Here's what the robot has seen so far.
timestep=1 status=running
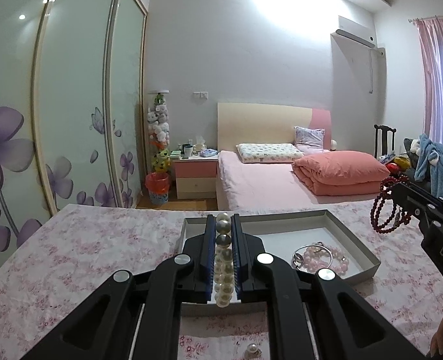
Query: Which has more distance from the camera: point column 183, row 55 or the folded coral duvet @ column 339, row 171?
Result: point column 183, row 55
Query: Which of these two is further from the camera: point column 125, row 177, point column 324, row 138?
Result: point column 324, row 138
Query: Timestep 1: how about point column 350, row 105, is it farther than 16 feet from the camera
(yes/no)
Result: no
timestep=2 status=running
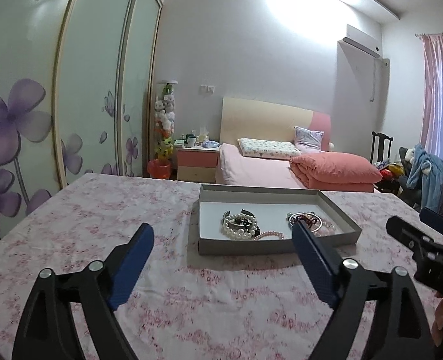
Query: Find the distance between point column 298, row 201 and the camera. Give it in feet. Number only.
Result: 1.6
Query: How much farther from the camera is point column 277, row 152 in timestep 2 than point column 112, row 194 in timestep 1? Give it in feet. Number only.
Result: 1.7
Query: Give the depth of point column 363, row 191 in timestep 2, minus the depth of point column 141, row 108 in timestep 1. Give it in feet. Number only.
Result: -2.4
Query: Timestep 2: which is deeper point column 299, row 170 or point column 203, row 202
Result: point column 299, row 170
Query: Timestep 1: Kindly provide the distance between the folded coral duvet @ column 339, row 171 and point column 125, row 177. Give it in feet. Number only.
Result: 5.9
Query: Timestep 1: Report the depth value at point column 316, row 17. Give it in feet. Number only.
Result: 5.9
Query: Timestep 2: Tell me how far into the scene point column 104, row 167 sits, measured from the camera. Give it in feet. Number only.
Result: 4.3
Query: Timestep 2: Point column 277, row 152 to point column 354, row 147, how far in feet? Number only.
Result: 5.3
